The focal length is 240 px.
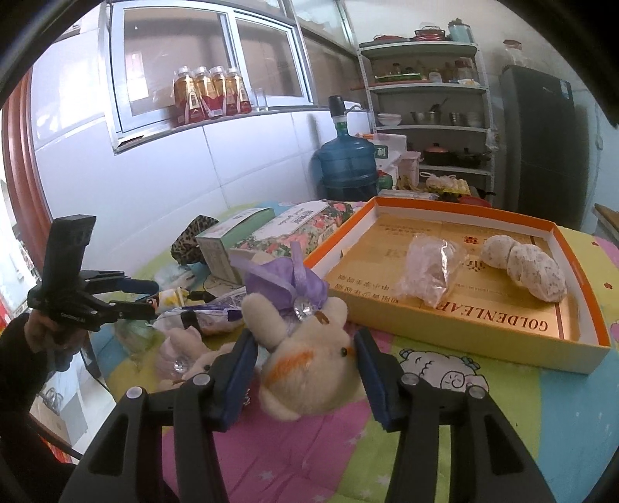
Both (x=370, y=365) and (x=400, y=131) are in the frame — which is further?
(x=400, y=131)

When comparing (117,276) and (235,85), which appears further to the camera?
(235,85)

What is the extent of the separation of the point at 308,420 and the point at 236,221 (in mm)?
225

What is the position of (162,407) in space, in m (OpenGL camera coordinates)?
(-0.048, -0.046, -0.059)

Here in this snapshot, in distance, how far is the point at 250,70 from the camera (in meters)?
0.71

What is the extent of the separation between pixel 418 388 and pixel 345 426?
0.268 ft

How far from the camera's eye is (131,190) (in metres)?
0.40

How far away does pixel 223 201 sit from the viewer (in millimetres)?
633

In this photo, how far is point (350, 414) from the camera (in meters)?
0.13

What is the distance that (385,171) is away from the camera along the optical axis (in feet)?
3.92

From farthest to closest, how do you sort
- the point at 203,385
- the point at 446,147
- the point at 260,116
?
the point at 446,147 → the point at 260,116 → the point at 203,385

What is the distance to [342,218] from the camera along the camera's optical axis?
28.1 centimetres

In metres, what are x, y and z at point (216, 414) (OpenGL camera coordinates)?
(-0.028, -0.045, -0.061)

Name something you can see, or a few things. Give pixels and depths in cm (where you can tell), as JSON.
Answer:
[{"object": "clear bag", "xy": [430, 271]}, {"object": "orange-rimmed tray", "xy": [457, 309], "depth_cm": 17.1}, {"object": "purple dress", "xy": [277, 281], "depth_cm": 13.7}, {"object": "speckled round plush", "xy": [530, 266]}]

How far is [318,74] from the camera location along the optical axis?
1181 mm

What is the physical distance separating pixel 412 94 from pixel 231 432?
235.8 cm

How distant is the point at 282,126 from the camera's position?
2.578ft

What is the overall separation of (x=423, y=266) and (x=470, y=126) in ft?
6.93
